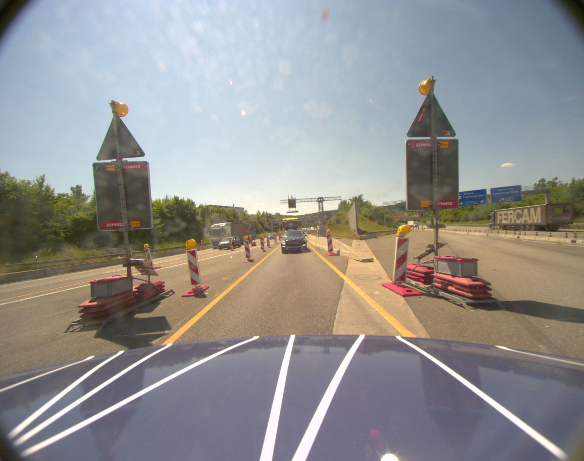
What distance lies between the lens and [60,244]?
2678cm

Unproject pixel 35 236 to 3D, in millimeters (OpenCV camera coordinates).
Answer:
(-32083, 460, 25516)

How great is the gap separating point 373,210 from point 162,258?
52935 mm

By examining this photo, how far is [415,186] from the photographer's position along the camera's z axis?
457 centimetres

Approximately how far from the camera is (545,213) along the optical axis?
2825cm

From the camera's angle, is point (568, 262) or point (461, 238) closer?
point (568, 262)

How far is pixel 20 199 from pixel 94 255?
10.1 m

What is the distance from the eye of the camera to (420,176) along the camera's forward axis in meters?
4.59

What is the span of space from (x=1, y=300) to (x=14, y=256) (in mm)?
25466

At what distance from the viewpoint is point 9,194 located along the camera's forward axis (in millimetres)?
25170

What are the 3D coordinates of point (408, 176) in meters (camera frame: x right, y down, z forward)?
(2.60, -1.26, 4.60)

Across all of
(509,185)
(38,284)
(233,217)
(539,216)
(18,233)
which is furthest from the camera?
(233,217)

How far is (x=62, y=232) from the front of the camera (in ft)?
91.4

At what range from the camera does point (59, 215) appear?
29071 millimetres

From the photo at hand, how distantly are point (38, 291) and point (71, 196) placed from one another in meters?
42.1

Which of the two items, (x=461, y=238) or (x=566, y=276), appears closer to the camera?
(x=566, y=276)

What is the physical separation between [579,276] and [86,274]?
23349 millimetres

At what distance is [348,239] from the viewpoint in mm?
26131

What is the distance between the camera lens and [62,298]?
22.9 feet

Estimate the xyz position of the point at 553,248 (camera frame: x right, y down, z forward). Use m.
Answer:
(15.49, 0.91, 12.19)

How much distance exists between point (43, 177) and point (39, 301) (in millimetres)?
35813

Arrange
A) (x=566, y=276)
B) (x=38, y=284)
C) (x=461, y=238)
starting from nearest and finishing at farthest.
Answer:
(x=566, y=276)
(x=38, y=284)
(x=461, y=238)

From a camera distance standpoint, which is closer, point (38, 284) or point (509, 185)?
point (38, 284)
